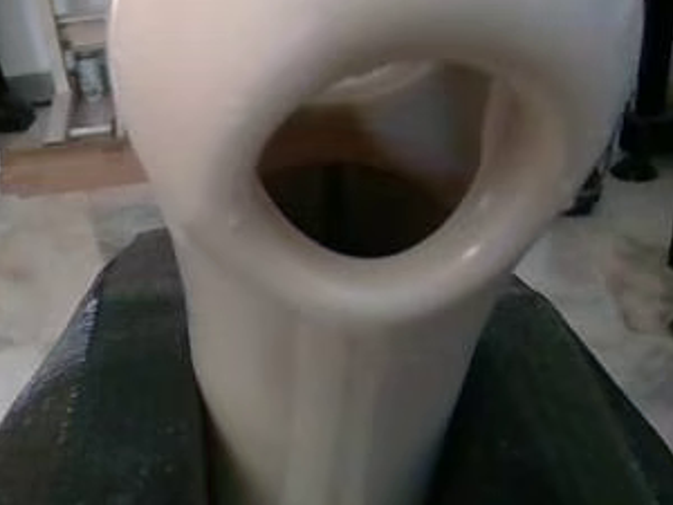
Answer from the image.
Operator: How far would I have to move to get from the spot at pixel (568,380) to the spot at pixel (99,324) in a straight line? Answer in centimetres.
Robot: Roughly 3.7 cm in a straight line.
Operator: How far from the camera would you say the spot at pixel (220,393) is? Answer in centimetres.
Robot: The camera is 6.5 cm from the spot at pixel (220,393).
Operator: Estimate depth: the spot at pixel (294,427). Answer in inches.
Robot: About 2.5 in from the camera.
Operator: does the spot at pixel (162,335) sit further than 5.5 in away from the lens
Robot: no
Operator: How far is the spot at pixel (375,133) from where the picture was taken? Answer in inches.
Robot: Roughly 2.4 in.
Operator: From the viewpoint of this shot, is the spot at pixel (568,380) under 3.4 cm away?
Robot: no
